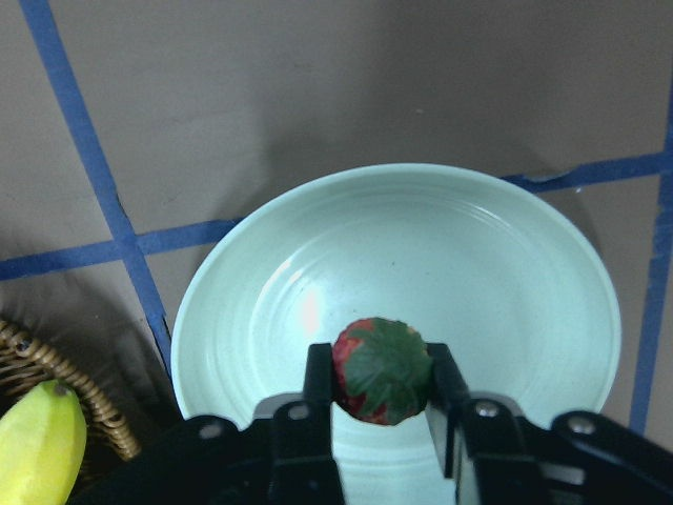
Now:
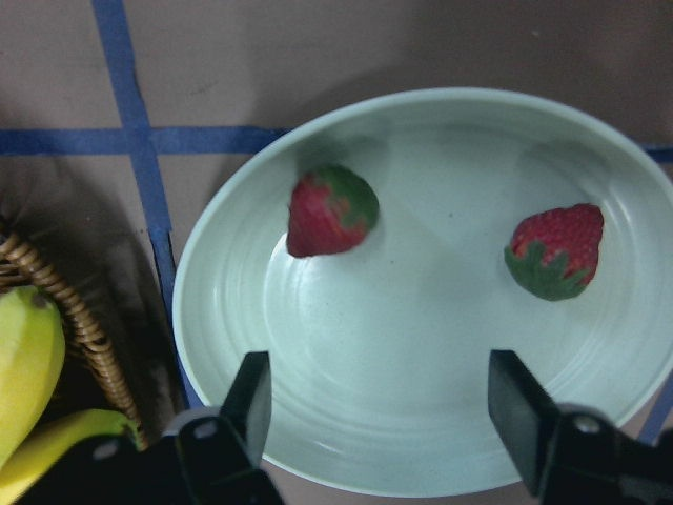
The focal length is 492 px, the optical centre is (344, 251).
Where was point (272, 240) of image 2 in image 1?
[250, 309]
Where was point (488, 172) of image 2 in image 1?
[412, 223]
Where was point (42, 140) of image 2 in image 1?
[52, 259]
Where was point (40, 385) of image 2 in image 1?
[69, 462]
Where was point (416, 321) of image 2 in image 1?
hidden
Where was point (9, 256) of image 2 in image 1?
[33, 357]
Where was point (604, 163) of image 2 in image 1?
[500, 201]
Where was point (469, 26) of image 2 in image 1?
[369, 115]
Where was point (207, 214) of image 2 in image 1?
[187, 296]
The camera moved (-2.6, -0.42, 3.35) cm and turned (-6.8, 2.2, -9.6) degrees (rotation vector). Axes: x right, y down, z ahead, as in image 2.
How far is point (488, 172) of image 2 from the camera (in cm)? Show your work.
Match in image 1: (412, 223)
Lens distortion: small
Corrected for the turn = (412, 223) rotated by (6.8, -2.2, 9.6) degrees = (402, 175)
Shift in x = 402 - 488 = -86 px
Pixels from centre = 402 - 344 = 58 px
Depth = (focal length × move right - pixels from centre × move ahead) / shift = (492 × (-2.6) - 58 × 3.35) / (-86) = (-1279.2 - 194.3) / (-86) = -1473.5 / (-86) = 17.1 cm
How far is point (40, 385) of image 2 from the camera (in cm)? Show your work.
Match in image 1: (69, 462)
Lens distortion: small
Corrected for the turn = (69, 462) rotated by (6.8, -2.2, 9.6) degrees = (28, 351)
Shift in y = 351 - 385 = -34 px
Pixels from centre = 351 - 251 = 100 px
Depth = (focal length × move down - pixels from centre × move ahead) / shift = (492 × (-0.42) - 100 × 3.35) / (-34) = (-206.64 - 335) / (-34) = -541.64 / (-34) = 15.9 cm
